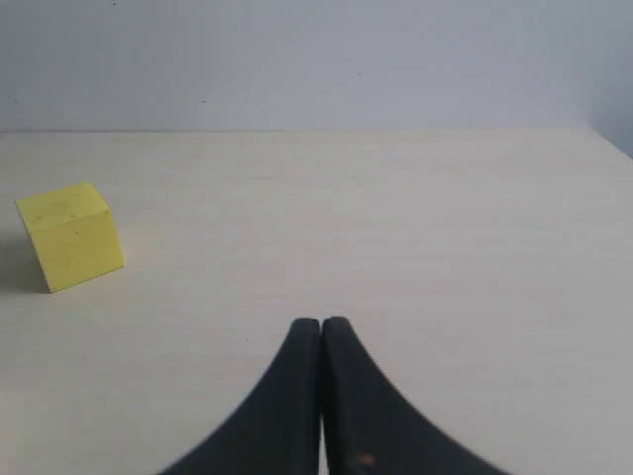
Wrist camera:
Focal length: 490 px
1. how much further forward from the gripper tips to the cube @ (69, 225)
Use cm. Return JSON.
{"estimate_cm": 25.8}
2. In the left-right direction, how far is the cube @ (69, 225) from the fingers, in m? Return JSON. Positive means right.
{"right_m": -0.190}
